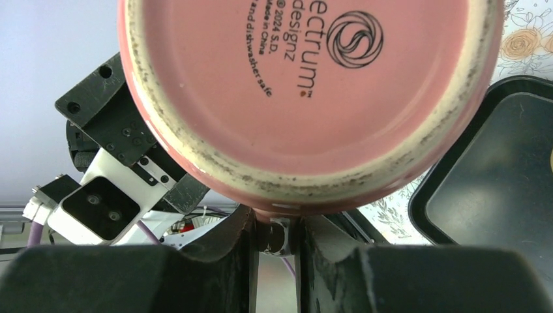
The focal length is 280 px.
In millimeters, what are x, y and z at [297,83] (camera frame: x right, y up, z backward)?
(5, 20, -75)

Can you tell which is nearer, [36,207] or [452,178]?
[36,207]

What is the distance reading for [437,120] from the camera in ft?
0.228

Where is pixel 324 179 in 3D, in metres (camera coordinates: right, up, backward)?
(0.012, -0.005, -0.074)

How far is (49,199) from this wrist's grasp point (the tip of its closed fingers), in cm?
15.4

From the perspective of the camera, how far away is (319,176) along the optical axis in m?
0.074

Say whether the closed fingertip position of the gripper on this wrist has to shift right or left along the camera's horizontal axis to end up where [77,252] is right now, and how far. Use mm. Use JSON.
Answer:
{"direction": "left", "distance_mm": 24}

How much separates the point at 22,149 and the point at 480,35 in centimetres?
78.8

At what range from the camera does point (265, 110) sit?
0.247 ft

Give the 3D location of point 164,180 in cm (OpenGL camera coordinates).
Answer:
(-8.7, -1.6, -21.4)

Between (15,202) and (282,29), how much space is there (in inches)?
34.13

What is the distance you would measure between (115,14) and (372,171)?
60.3 centimetres

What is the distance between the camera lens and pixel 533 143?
33.8 centimetres

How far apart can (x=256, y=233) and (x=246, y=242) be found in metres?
0.017

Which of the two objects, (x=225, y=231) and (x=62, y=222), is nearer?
(x=225, y=231)

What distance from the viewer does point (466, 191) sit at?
1.280ft

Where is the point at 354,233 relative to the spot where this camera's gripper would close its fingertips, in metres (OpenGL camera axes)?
(0.144, -0.121, -0.386)

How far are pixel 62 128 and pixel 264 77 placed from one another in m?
0.694

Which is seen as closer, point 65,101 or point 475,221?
point 65,101

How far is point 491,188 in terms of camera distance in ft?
1.203

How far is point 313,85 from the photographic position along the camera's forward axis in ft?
0.246

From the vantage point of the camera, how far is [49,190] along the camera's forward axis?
0.612ft

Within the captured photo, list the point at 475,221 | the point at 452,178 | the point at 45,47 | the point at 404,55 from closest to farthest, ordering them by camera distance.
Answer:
1. the point at 404,55
2. the point at 475,221
3. the point at 452,178
4. the point at 45,47

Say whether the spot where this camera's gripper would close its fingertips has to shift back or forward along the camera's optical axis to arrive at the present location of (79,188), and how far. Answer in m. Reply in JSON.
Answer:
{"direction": "forward", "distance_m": 0.046}

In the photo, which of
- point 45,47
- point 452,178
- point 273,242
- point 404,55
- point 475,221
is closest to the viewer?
point 404,55

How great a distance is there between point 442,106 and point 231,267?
0.066m

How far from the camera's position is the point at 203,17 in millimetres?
76
